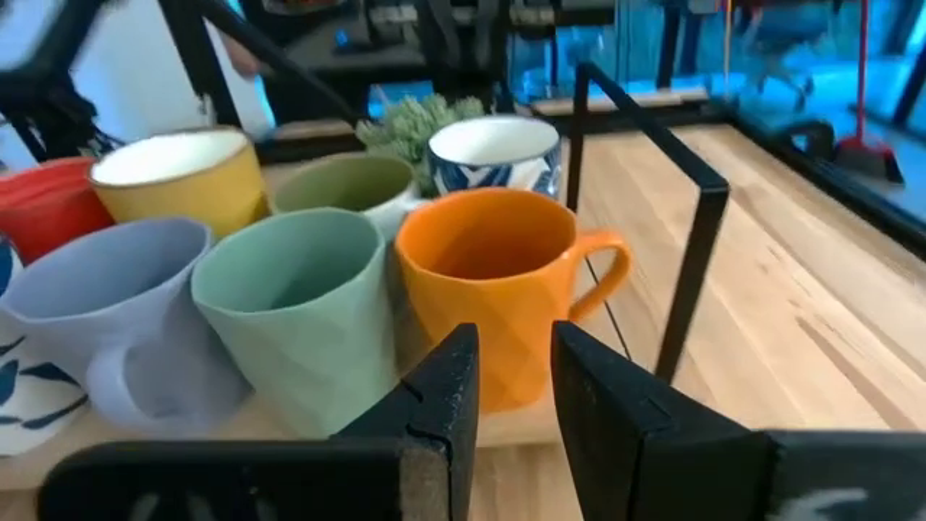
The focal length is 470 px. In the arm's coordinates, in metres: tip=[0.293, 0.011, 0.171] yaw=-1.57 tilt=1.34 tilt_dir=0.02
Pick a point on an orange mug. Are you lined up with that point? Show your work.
Orange mug: pixel (501, 290)
Where the gripper would land if lowered vertically: below the image
Error right in the image ≈ -0.002 m
Error up in the image ≈ 0.075 m
Image right, in the arm's axes = (cos(yaw), sin(yaw)) = (cos(-1.57), sin(-1.57)) = (0.001, -1.000)
Image up, in the arm's axes = (-sin(yaw), cos(yaw)) = (1.000, 0.001)
Move = error right × image right + error up × image up = -0.002 × (0.001, -1.000) + 0.075 × (1.000, 0.001) = (0.075, 0.002) m
Target = tip + move = (0.293, 0.011) + (0.075, 0.002) = (0.368, 0.013) m
Distance to move = √(0.075² + 0.002²) = 0.075 m
Lined up (within 0.02 m)? 0.075 ≥ 0.02, so no
